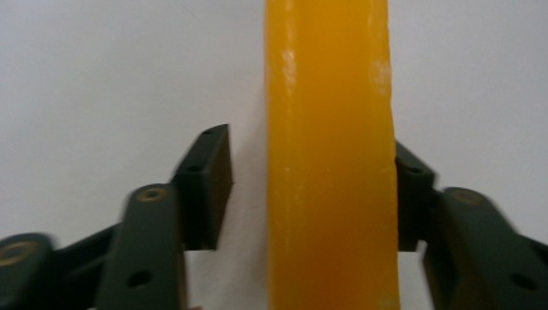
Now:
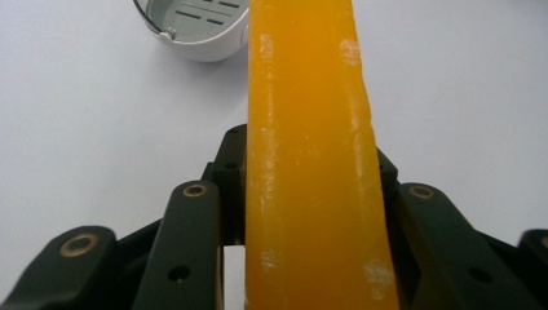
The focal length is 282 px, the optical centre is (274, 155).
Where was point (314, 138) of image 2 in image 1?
moved
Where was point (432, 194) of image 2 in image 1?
on the gripper
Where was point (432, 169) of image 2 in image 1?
[457, 68]
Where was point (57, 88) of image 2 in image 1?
out of view
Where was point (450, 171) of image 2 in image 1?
[484, 71]
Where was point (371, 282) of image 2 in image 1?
moved
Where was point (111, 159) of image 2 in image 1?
out of view
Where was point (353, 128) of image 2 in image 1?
moved
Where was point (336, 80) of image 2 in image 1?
moved
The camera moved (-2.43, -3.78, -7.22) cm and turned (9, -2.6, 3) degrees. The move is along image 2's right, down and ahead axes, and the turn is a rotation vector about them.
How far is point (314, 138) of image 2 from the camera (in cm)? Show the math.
In image 1: it moved, so can't triangulate
Depth ≈ 7.5 cm
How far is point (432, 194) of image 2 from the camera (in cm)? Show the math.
In image 1: it moves with the camera, so can't triangulate
Depth ≈ 7.5 cm
